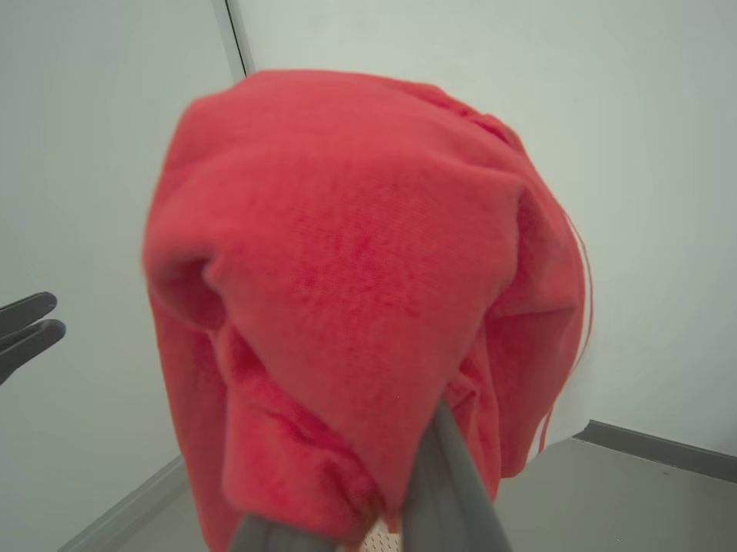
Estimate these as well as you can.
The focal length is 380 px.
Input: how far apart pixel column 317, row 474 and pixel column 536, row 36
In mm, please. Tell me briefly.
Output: Going straight from pixel column 317, row 474 to pixel column 536, row 36 covers 548 mm.
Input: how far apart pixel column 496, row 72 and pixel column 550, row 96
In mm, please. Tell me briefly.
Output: Going straight from pixel column 496, row 72 to pixel column 550, row 96 covers 79 mm.
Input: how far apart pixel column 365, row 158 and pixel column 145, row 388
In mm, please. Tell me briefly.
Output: Going straight from pixel column 365, row 158 to pixel column 145, row 388 covers 711 mm.
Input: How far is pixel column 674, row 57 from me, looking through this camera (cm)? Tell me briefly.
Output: From the lens, pixel column 674, row 57 is about 37.8 cm away.
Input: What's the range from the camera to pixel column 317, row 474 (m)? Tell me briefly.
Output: Pixel column 317, row 474 has a depth from the camera of 0.061 m.
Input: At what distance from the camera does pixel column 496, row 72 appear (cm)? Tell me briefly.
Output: Pixel column 496, row 72 is at a depth of 49.4 cm.
